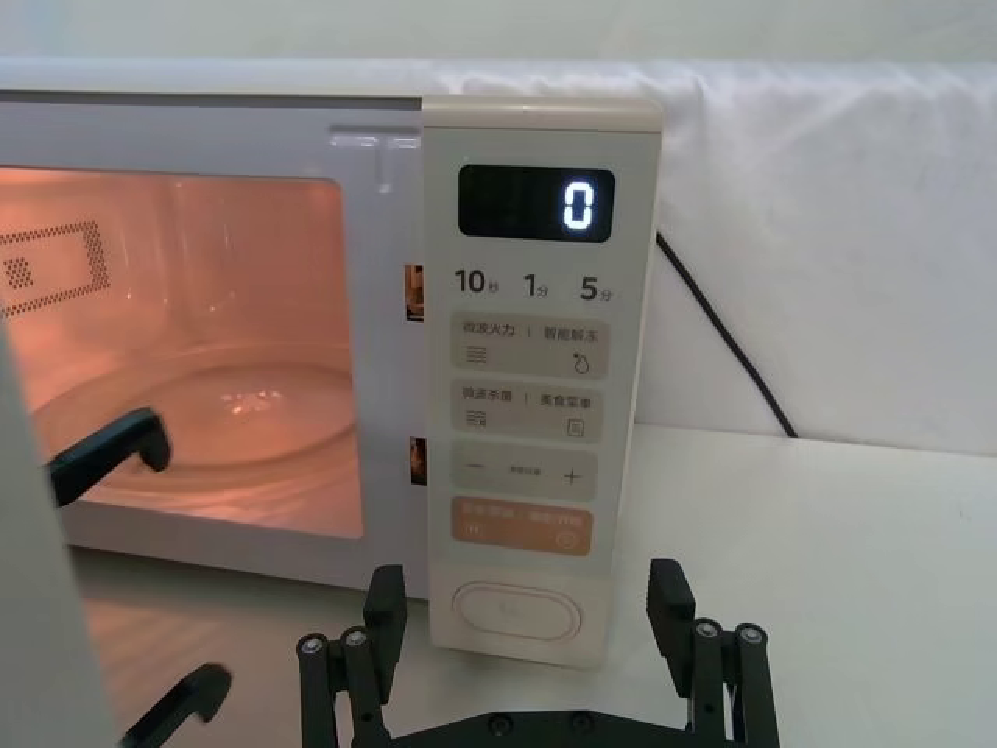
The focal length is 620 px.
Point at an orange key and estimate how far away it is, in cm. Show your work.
Pixel: (524, 525)
Endpoints: (452, 517), (591, 534)
Size in the image = √((591 − 452)² + (534 − 517)²) = 140 px
True size ≈ 5.7 cm
Depth = focal length × true size ÷ size in the image = 620 × 5.7 ÷ 140 = 25.2 cm
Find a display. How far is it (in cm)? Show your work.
Pixel: (538, 203)
Endpoints: (459, 200), (613, 206)
Size in the image = √((613 − 459)² + (206 − 200)²) = 154 px
True size ≈ 5.1 cm
Depth = focal length × true size ÷ size in the image = 620 × 5.1 ÷ 154 = 20.5 cm
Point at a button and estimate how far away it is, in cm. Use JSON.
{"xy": [508, 610], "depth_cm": 26.9}
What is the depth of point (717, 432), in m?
0.526
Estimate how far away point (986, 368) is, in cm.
46.3
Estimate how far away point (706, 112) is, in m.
0.440
